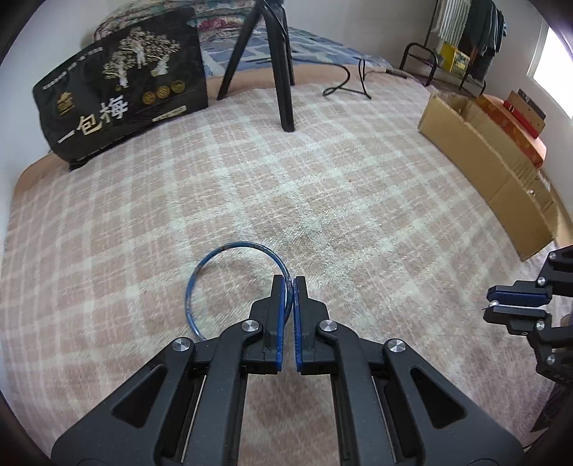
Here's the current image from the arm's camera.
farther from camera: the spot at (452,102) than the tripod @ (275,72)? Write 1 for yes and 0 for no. 1
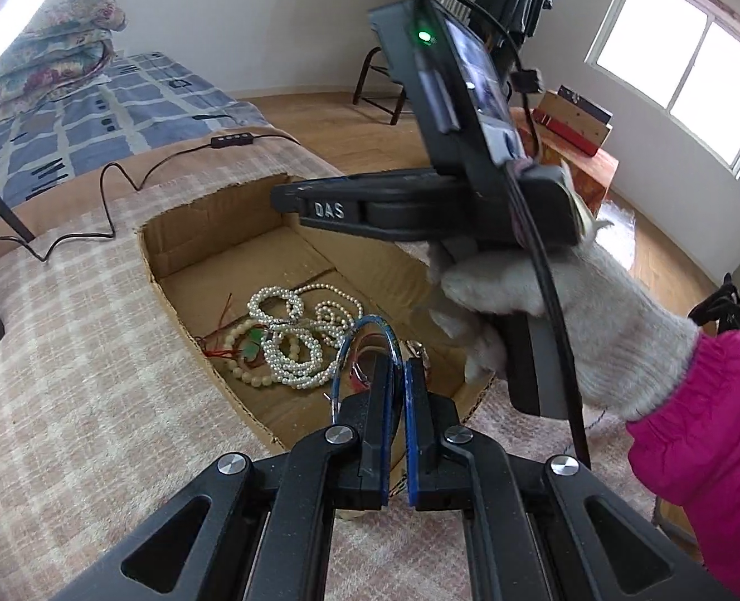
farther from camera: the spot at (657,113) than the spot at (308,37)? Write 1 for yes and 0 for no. 1
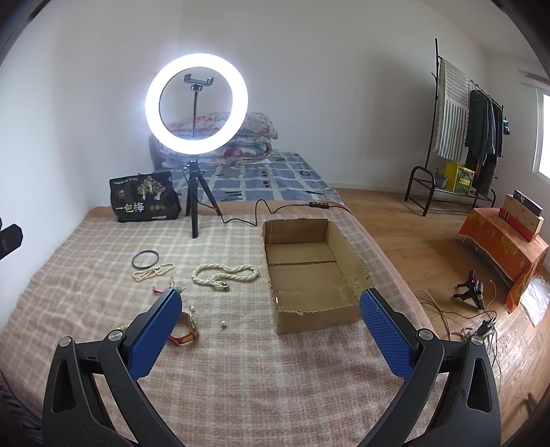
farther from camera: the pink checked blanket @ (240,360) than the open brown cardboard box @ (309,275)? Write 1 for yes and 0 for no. 0
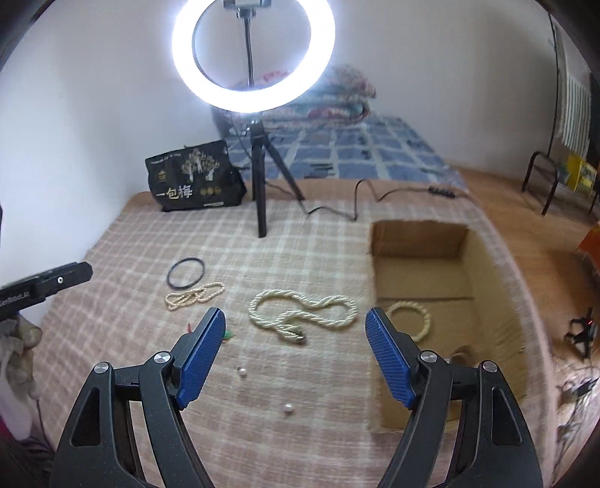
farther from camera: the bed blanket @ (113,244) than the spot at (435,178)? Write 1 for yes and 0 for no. 0
